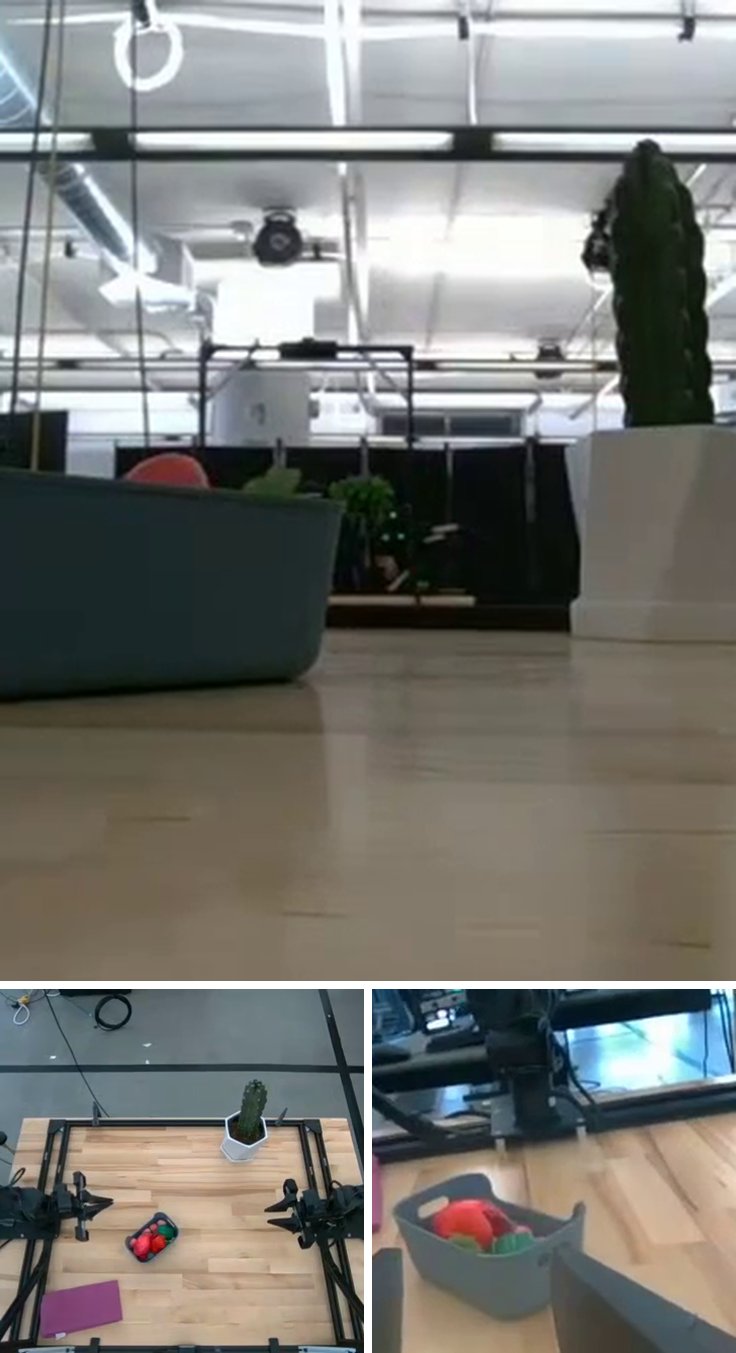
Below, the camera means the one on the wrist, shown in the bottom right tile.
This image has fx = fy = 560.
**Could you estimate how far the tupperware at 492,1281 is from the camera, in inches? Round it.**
Close to 16 in.

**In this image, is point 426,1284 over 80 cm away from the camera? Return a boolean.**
false

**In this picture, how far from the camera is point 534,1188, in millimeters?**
Roughly 623 mm.

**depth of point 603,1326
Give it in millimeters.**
84 mm or so.

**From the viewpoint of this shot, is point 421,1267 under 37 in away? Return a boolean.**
true

